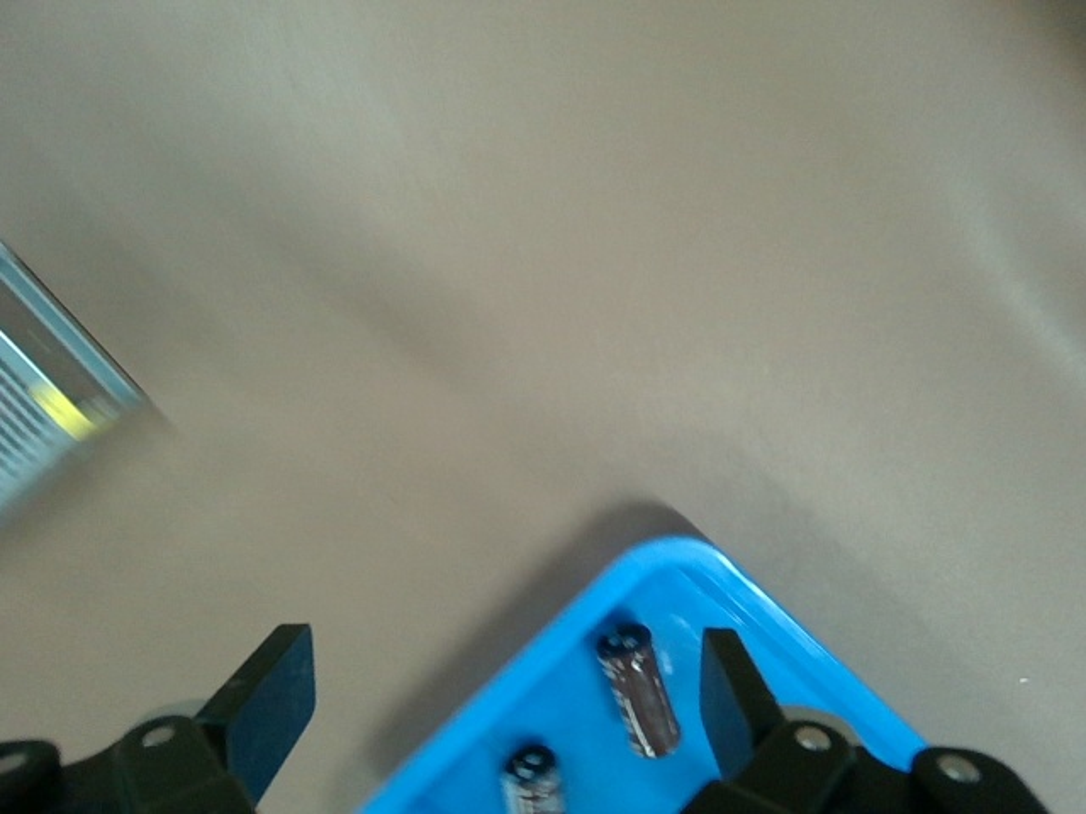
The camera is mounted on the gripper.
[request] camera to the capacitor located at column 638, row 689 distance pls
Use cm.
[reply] 32 centimeters from the camera.
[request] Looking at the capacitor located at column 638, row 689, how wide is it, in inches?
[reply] About 1 inch, judging by the image.
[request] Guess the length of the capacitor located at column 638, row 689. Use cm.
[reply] I make the capacitor located at column 638, row 689 about 7 centimeters.
